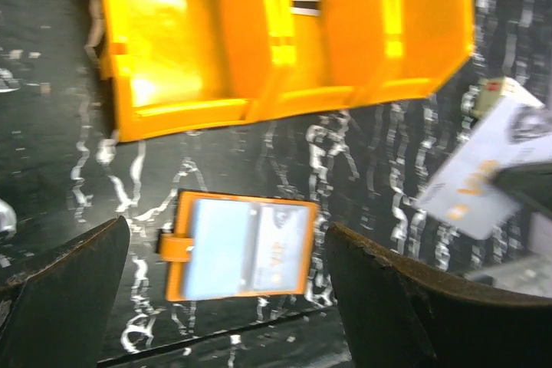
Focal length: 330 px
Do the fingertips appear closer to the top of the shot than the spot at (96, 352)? Yes.
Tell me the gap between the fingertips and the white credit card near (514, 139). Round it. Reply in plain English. Approximately 19cm.
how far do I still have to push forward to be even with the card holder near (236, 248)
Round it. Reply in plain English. Still 8cm.
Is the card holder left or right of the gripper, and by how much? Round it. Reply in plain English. Maybe 1cm right.
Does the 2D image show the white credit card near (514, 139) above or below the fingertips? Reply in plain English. In the 2D image, the white credit card near (514, 139) is above the fingertips.
